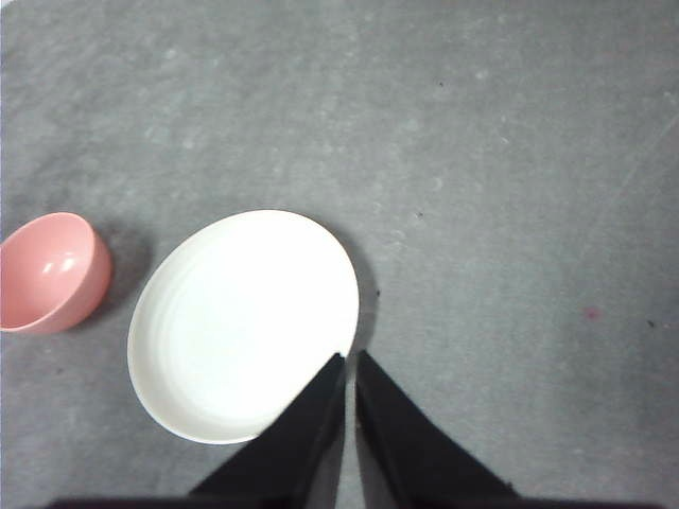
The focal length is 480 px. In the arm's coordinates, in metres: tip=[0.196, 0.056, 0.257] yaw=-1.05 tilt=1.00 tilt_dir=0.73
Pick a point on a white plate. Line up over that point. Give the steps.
White plate: pixel (250, 304)
Where the gripper would land: (458, 497)
Gap right in the picture ≈ -0.157 m
Gap up in the picture ≈ 0.152 m
Picture right, in the arm's axes = (cos(yaw), sin(yaw)) = (cos(-1.05), sin(-1.05)) = (0.498, -0.867)
Picture up, in the arm's axes = (-sin(yaw), cos(yaw)) = (0.867, 0.498)
Move = gap right × picture right + gap up × picture up = -0.157 × (0.498, -0.867) + 0.152 × (0.867, 0.498) = (0.054, 0.212) m
New position = tip + move = (0.196, 0.056) + (0.054, 0.212) = (0.250, 0.268) m
Length of the move = √(0.054² + 0.212²) = 0.219 m
Lined up already (within 0.02 m)? 0.219 ≥ 0.02, so no
